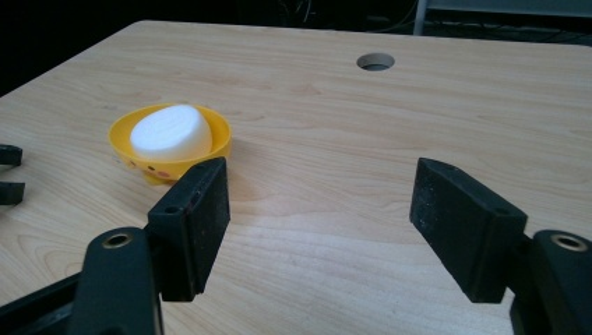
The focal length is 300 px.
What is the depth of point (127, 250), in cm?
6.2
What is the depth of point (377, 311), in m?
0.194
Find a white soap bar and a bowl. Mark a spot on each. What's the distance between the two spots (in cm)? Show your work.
White soap bar: at (171, 134), depth: about 24.9 cm
Bowl: at (164, 172), depth: about 24.9 cm
Difference in the image plane: about 3.2 cm
Depth difference = 24.9 - 24.9 = 0.0 cm
Distance = sqrt(difference in the image plane^2 + depth difference^2) = sqrt(3.2^2 + 0.0^2) = 3.2 cm
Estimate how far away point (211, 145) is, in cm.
27.5
